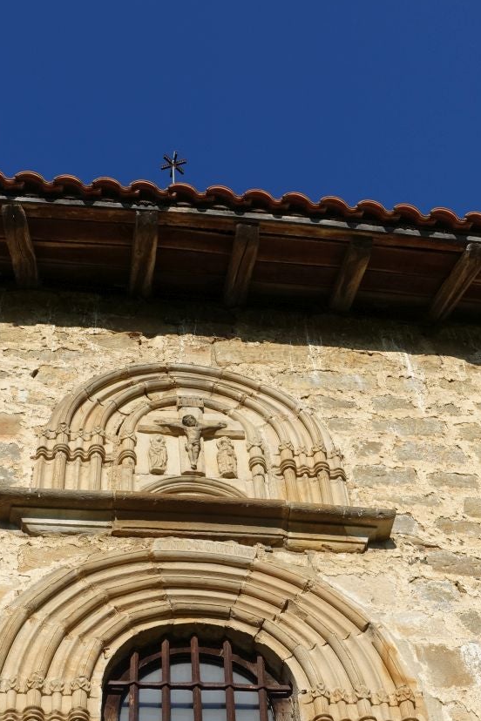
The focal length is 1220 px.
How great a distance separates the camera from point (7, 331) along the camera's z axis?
7267mm

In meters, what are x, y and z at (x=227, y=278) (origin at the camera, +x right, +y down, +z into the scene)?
(-0.08, -0.51, 7.62)

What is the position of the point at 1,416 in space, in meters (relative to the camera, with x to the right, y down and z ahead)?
(-1.31, 0.31, 6.68)

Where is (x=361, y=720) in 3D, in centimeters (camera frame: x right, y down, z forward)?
(53, 159, 528)

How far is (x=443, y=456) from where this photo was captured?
22.4 ft

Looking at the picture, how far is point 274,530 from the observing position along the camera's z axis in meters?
6.17

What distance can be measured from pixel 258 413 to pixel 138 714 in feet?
7.27

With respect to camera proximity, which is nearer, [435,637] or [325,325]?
[435,637]

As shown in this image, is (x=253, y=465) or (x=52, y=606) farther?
(x=253, y=465)

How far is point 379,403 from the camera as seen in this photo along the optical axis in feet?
23.5

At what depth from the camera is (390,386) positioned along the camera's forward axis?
730cm

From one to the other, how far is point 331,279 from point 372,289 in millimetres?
291

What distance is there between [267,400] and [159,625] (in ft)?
6.15

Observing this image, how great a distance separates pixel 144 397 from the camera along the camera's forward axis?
23.2 ft

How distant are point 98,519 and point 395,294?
2727mm

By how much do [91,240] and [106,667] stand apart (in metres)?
2.92

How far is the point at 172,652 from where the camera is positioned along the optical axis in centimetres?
561

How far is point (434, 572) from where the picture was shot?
607 centimetres

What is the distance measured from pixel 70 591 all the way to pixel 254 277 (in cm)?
274

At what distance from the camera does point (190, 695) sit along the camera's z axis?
5453 millimetres

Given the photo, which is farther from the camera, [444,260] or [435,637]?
[444,260]
